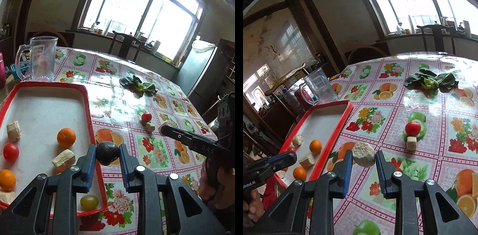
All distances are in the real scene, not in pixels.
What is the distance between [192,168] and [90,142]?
12.93 inches

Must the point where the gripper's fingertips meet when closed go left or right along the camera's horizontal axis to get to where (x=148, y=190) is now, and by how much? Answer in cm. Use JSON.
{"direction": "right", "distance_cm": 3.3}

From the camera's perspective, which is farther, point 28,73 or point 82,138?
point 28,73

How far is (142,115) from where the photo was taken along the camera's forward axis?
32.5 centimetres

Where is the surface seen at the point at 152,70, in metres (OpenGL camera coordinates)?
(0.588, 0.758, -1.640)

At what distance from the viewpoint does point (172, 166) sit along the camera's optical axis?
0.25m

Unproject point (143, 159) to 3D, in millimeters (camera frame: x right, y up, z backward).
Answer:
(61, -95, -237)

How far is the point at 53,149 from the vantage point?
0.572 feet

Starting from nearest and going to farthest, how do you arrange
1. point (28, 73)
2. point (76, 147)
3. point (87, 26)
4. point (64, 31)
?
point (76, 147), point (28, 73), point (64, 31), point (87, 26)

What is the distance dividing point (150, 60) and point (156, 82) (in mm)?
1226

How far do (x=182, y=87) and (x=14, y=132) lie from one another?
1909 mm

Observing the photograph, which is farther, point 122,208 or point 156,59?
point 156,59

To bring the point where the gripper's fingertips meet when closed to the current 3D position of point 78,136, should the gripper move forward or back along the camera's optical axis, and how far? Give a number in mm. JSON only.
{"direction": "forward", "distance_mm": 85}

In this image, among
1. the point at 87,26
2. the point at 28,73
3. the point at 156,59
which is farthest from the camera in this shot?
the point at 156,59

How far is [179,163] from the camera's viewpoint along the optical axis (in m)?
0.27

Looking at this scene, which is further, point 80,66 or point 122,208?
point 80,66

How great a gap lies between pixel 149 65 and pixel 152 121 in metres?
1.53

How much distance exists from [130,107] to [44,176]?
1.044ft

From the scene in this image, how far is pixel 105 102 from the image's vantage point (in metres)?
0.33

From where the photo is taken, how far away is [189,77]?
1379mm

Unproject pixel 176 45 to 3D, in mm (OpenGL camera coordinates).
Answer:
(1065, 1234, -1442)

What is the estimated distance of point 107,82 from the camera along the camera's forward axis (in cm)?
40.6

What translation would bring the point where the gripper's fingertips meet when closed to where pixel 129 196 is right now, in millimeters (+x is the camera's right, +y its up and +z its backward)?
(38, -108, -36)

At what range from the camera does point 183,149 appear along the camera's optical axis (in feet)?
1.03

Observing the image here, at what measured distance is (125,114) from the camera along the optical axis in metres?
0.32

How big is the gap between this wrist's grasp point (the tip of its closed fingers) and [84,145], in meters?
0.09

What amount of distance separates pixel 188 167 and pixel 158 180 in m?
0.30
